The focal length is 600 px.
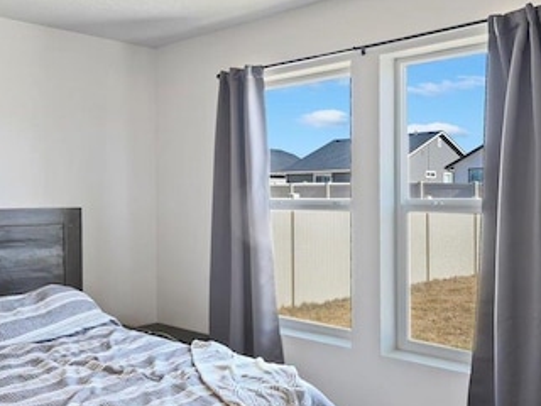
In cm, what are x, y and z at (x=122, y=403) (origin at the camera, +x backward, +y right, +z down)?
(-204, -50, 68)

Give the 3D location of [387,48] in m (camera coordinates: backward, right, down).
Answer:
(-2.90, 0.57, -0.74)

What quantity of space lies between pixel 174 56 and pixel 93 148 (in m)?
0.82

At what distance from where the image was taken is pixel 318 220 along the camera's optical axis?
11.3ft

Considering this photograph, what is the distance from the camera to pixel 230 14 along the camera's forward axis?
3.41m

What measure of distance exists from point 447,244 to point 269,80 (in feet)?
4.72

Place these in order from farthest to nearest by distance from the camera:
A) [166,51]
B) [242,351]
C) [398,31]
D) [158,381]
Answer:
[166,51]
[242,351]
[398,31]
[158,381]

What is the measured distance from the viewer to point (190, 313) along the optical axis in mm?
3954

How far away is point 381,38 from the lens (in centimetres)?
293

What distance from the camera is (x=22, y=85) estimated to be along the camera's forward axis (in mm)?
3528

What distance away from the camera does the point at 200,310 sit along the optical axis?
3896 millimetres

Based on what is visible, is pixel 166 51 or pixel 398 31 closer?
pixel 398 31

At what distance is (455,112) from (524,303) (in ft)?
3.22

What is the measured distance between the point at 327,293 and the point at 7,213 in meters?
1.87

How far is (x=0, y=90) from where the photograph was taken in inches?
135

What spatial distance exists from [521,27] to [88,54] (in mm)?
2615

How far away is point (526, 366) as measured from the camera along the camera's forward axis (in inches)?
92.4

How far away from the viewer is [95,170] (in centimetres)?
386

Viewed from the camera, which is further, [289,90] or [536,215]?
[289,90]

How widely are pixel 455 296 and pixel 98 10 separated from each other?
2.42 metres

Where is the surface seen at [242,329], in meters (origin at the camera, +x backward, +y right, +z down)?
(-3.42, -0.16, 0.72)

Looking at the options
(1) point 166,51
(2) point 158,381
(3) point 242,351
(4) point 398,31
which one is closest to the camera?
(2) point 158,381

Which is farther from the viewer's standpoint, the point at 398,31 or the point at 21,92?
the point at 21,92
